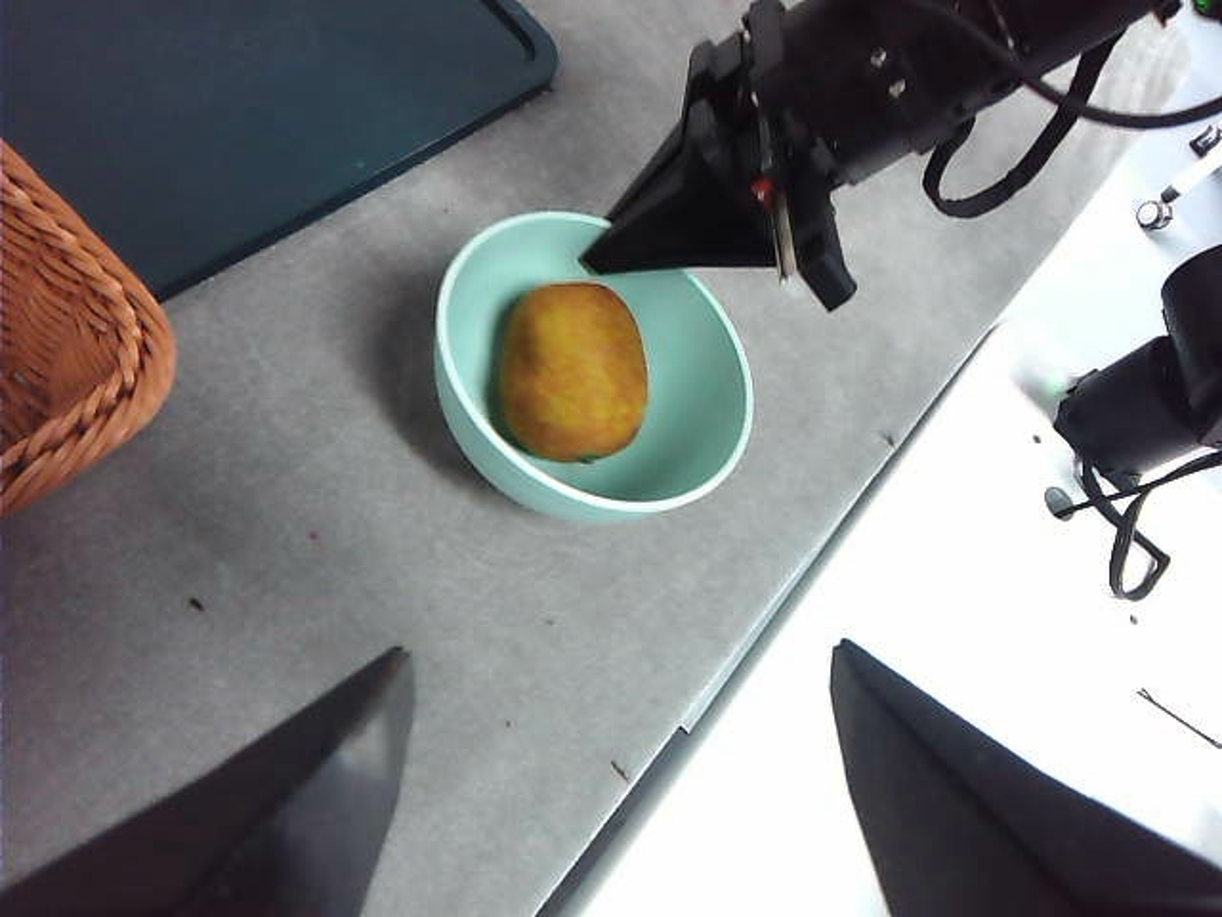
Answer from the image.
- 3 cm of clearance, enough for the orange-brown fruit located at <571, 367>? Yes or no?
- No.
